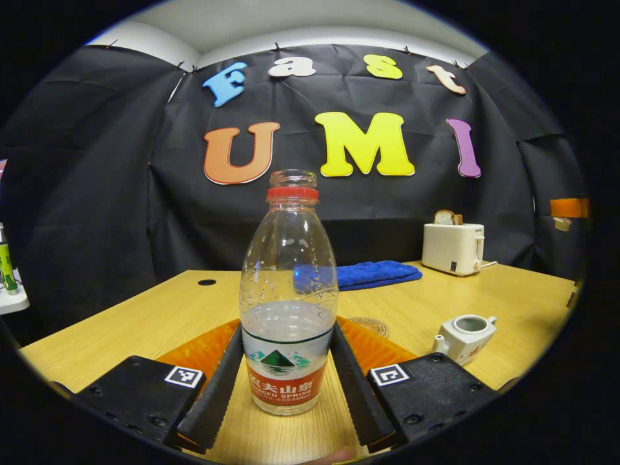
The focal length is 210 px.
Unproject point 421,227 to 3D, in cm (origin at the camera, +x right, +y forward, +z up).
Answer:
(38.6, 63.4, 2.0)

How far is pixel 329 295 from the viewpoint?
0.328 feet

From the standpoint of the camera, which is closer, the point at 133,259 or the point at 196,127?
the point at 133,259

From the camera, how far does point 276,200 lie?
0.098 meters

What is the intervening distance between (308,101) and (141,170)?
710 millimetres

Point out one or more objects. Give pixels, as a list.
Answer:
- water bottle (289, 303)
- teapot (464, 334)
- coaster (370, 326)

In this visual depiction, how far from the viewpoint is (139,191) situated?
55.1cm

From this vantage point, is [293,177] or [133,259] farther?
[133,259]

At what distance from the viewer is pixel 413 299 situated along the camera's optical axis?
347mm

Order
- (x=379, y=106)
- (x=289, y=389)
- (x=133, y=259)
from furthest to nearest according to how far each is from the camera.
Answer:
(x=379, y=106), (x=133, y=259), (x=289, y=389)

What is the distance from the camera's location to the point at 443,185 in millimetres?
612

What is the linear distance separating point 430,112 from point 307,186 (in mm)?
894

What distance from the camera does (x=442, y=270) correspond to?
1.653 ft

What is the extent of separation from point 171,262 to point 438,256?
2.984ft

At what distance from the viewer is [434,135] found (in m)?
0.602

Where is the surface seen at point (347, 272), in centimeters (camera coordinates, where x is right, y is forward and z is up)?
(9.5, 49.3, -11.3)

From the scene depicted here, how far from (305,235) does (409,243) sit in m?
0.649

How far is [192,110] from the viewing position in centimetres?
63.1
